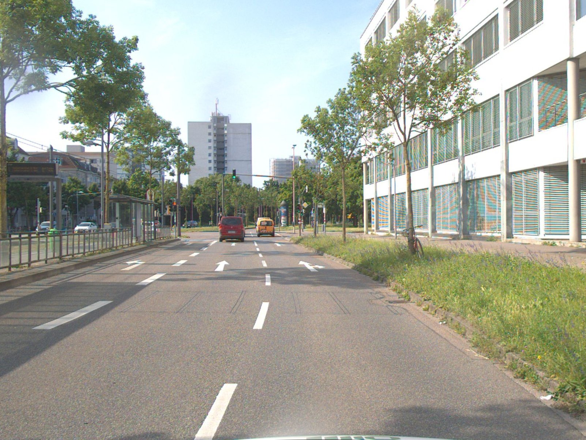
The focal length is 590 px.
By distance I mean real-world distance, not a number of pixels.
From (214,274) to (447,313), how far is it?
366 inches

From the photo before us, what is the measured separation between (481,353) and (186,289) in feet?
26.8

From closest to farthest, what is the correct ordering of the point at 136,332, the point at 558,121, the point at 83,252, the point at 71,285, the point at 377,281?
the point at 136,332 < the point at 71,285 < the point at 377,281 < the point at 83,252 < the point at 558,121

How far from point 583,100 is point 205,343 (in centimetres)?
2013

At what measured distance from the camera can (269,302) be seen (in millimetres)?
11558

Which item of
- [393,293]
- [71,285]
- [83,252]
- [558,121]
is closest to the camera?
[393,293]

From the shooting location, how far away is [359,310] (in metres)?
10.6

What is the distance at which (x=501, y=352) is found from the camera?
6.87 metres

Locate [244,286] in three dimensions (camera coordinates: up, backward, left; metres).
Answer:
(-1.53, -14.48, 1.17)

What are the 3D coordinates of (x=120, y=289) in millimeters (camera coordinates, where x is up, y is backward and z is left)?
(-1473, -13423, 3850)

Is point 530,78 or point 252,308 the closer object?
point 252,308

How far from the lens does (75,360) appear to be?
21.9 ft

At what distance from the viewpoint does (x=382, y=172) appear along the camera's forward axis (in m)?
50.4

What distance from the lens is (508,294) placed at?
939 cm

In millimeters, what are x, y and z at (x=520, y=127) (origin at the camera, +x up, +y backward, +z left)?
(3779, -24929, -9785)

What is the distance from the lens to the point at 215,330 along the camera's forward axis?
8.53 meters

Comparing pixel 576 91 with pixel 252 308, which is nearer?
pixel 252 308

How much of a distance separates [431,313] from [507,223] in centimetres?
1744

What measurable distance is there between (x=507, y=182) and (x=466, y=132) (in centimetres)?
598

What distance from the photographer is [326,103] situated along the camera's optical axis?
98.0 ft

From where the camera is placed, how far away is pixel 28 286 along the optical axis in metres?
13.8

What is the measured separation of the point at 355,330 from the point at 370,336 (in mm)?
523
